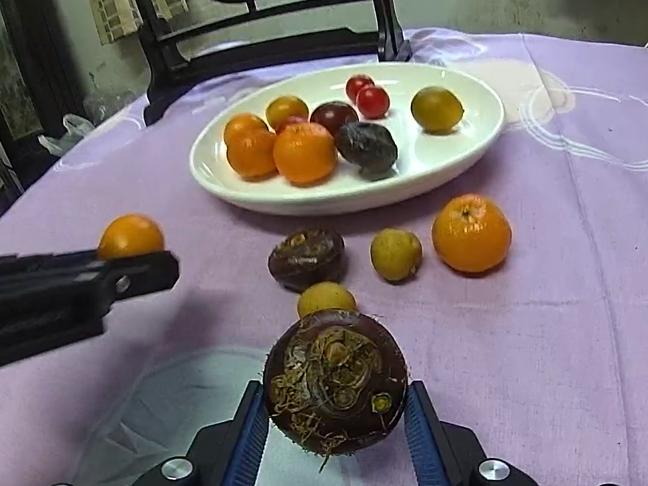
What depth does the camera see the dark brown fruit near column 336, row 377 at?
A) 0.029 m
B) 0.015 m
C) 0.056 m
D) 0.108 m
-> D) 0.108 m
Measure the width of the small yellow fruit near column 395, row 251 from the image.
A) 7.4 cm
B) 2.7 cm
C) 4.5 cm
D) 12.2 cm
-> B) 2.7 cm
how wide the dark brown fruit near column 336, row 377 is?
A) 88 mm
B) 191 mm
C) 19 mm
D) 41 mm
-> D) 41 mm
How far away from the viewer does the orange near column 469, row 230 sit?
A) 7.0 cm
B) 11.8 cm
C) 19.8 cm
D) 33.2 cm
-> C) 19.8 cm
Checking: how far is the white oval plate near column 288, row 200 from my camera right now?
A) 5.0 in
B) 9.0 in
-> B) 9.0 in
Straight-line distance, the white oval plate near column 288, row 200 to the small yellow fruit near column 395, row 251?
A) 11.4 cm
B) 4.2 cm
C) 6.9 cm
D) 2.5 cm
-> C) 6.9 cm
